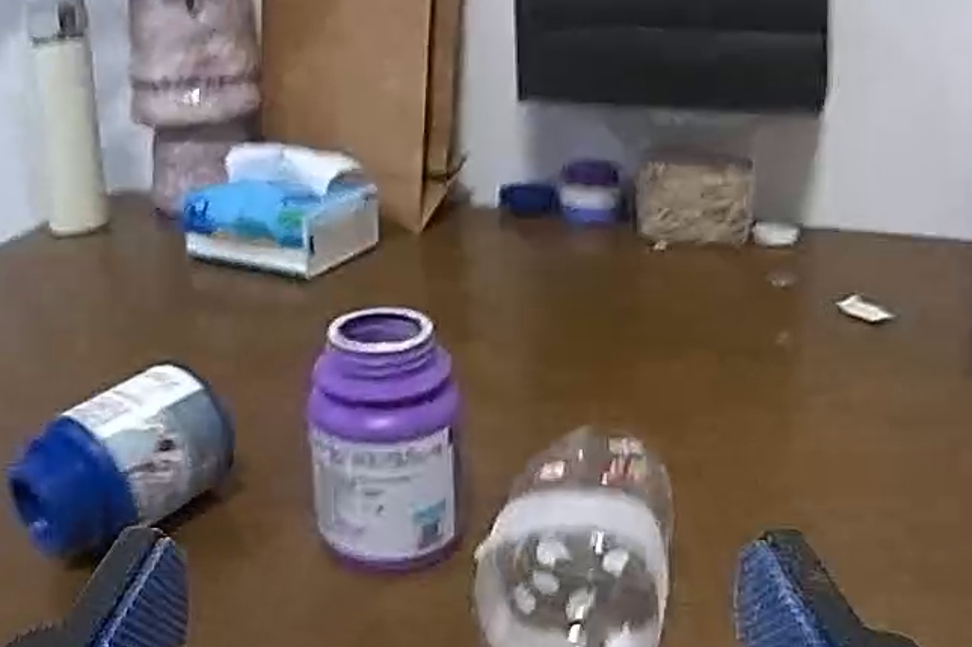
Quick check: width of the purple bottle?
0.058 m
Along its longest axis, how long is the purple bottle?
0.110 m
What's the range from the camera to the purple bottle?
0.356 m
